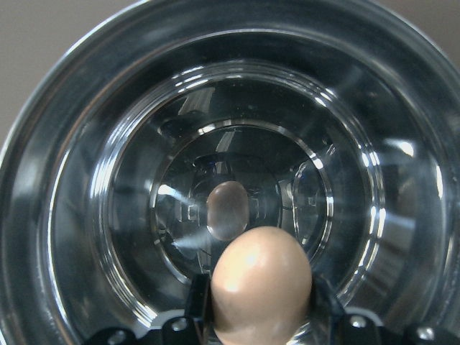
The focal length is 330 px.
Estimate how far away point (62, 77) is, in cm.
14.0
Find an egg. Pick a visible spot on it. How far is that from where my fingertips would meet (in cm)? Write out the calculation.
Where the fingertips would meet: pixel (257, 292), depth: about 16.0 cm
Egg: pixel (261, 280), depth: about 12.8 cm
Ahead = object depth - fingertip depth = 12.8 - 16.0 = -3.2 cm
Right of the fingertips: about -0.1 cm
Down from the fingertips: about -1.7 cm
Total distance = sqrt(ahead^2 + right^2 + down^2) = sqrt((-3.2)^2 + (-0.1)^2 + (-1.7)^2) = 3.6 cm
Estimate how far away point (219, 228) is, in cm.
23.8
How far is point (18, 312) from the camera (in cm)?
14.3
